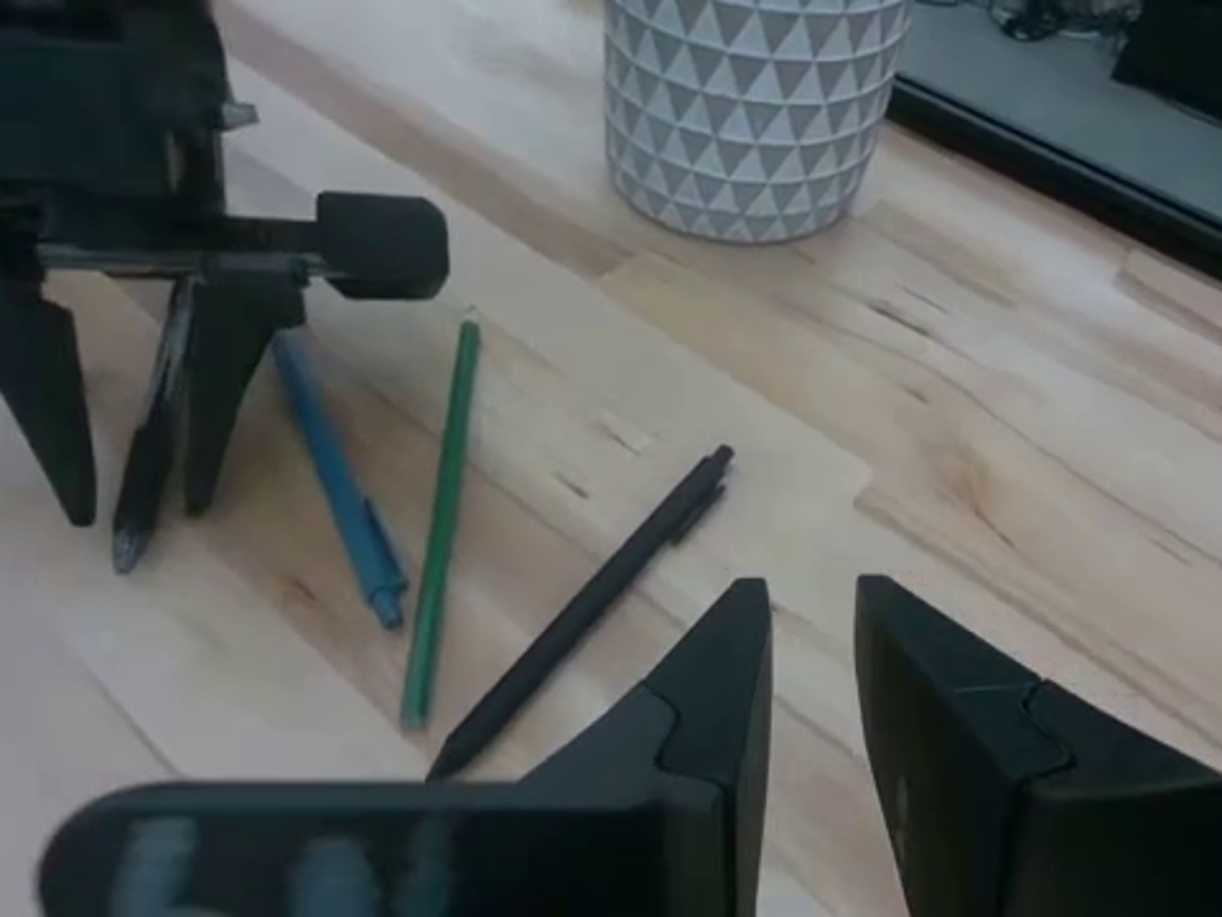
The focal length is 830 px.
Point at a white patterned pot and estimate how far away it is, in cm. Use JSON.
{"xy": [749, 80], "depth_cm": 32.3}
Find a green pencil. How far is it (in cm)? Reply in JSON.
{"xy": [451, 462], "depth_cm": 28.9}
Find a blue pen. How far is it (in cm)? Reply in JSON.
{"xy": [383, 582], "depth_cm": 25.6}
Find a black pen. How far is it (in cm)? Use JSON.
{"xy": [698, 492], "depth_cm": 28.8}
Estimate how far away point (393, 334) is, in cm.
32.9
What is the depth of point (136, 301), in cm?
32.4
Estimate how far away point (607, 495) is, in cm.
29.2
